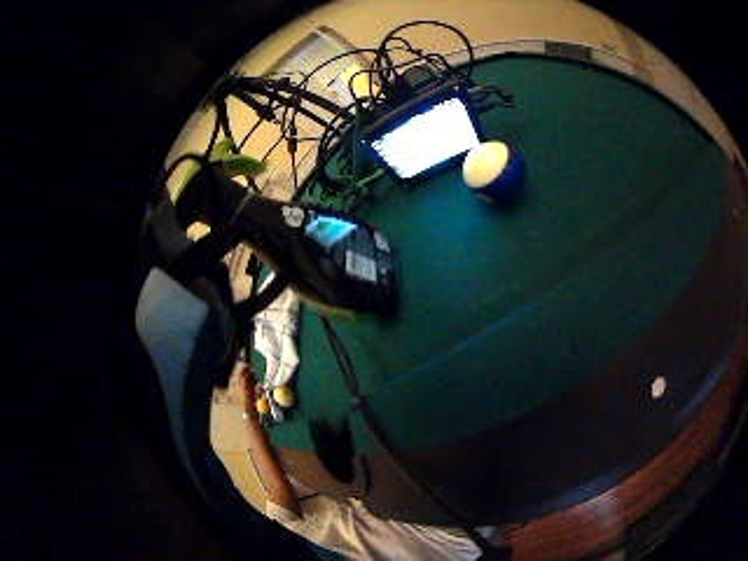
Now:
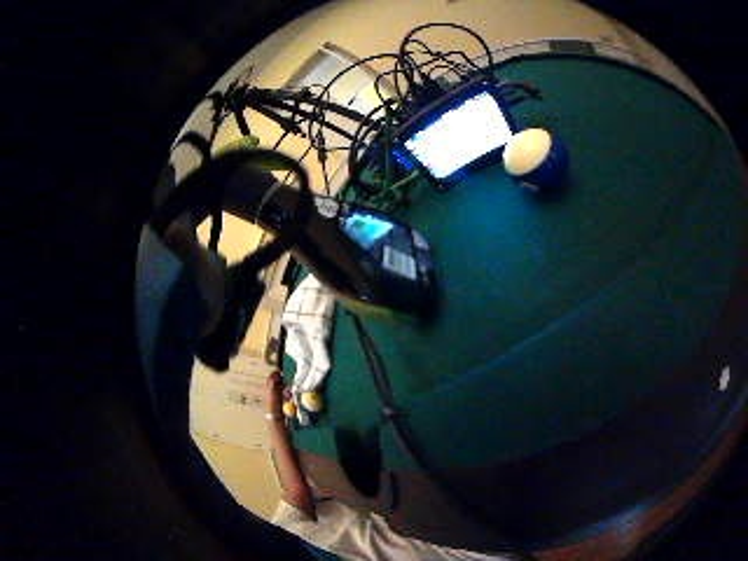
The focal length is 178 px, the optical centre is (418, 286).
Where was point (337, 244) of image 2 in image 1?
[302, 247]
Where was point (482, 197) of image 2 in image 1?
[444, 200]
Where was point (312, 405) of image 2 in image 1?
[284, 400]
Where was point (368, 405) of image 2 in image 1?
[337, 397]
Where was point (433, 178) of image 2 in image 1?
[398, 178]
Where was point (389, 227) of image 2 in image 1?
[352, 228]
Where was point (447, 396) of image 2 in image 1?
[405, 385]
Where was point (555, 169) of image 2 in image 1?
[511, 182]
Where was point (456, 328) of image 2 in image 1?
[415, 324]
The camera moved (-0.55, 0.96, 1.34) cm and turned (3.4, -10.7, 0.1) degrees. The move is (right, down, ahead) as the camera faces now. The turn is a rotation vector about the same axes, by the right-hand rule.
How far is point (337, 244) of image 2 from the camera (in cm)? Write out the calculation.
In image 1: (302, 247)
Lens distortion: too large to triangulate
Depth ≈ 11.4 cm
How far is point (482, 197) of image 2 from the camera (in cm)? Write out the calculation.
In image 1: (444, 200)
Lens distortion: too large to triangulate
Depth ≈ 17.7 cm
